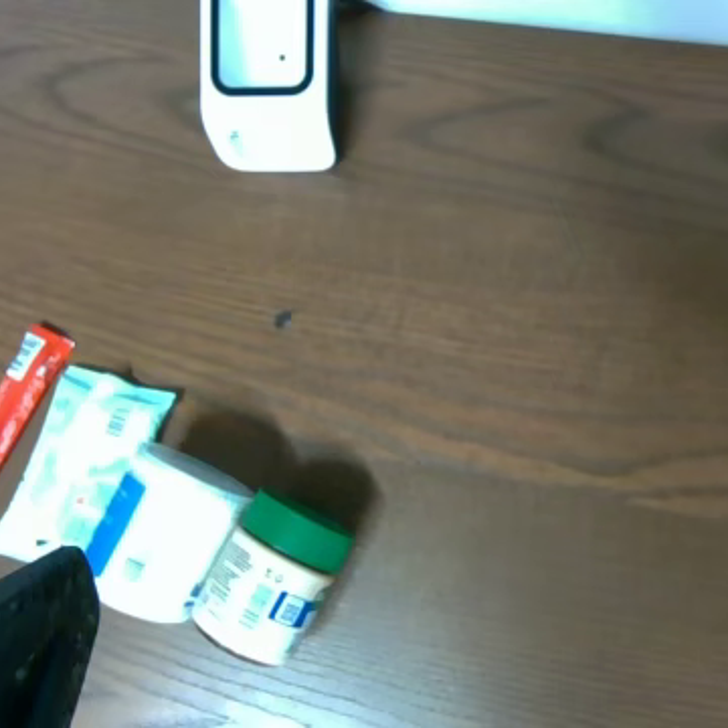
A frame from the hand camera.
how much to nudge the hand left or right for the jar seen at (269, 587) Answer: 82mm to the left
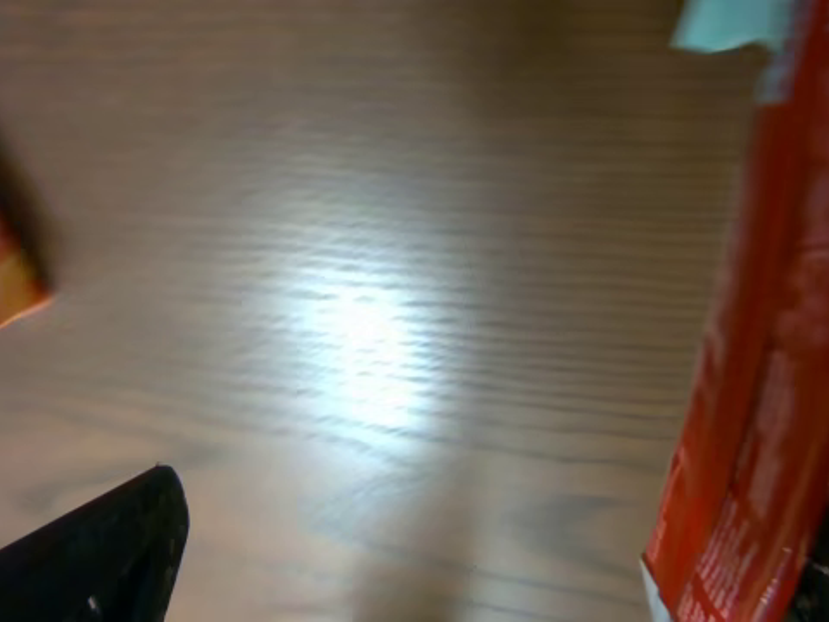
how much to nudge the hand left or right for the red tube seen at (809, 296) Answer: 47mm to the right
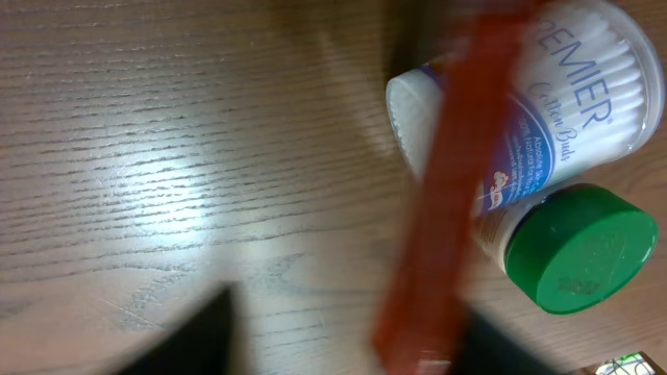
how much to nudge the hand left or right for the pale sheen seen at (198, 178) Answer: 72mm to the left
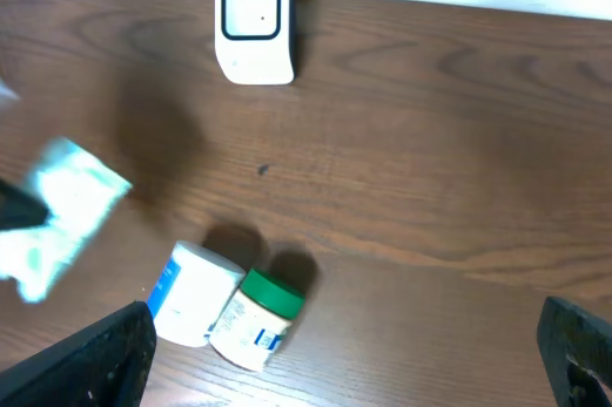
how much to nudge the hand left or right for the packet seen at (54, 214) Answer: 259mm to the left
